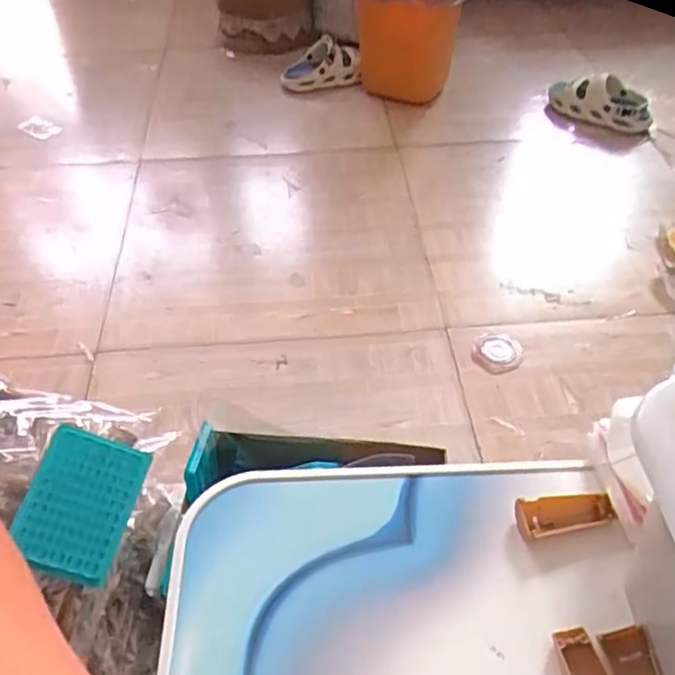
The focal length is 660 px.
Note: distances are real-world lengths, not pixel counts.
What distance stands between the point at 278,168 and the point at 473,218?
1.552 feet

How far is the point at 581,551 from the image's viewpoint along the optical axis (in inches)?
13.07

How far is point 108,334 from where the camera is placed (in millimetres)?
1131

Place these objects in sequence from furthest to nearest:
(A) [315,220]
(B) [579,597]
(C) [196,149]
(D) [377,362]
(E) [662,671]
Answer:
(C) [196,149] > (A) [315,220] > (D) [377,362] > (B) [579,597] > (E) [662,671]

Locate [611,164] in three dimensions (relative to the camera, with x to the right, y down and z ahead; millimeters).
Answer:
(666, -421, 1616)

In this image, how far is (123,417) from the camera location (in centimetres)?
68.2

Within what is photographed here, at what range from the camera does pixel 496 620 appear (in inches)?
12.08

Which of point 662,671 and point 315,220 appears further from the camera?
point 315,220

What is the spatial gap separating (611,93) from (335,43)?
2.292 feet

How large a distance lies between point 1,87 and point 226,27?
612 mm

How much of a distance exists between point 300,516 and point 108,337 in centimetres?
87.2

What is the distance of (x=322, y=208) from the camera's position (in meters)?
1.372

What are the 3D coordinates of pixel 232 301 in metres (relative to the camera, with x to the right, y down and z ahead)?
(-0.188, -0.064, 1.187)

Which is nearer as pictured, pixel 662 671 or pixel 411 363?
pixel 662 671

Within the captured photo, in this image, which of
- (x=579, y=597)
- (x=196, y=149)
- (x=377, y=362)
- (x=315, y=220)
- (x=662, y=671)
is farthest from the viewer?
(x=196, y=149)

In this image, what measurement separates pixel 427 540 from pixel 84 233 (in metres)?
1.299

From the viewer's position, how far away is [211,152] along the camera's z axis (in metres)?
1.551

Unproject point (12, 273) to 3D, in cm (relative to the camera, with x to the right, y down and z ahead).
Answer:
(-60.5, -11.9, 123.9)

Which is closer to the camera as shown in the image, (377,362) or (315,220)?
(377,362)

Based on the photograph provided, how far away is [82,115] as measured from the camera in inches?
66.93

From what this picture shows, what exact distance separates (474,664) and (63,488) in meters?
0.453

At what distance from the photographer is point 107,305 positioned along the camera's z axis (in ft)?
3.809

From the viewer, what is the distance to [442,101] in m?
1.538
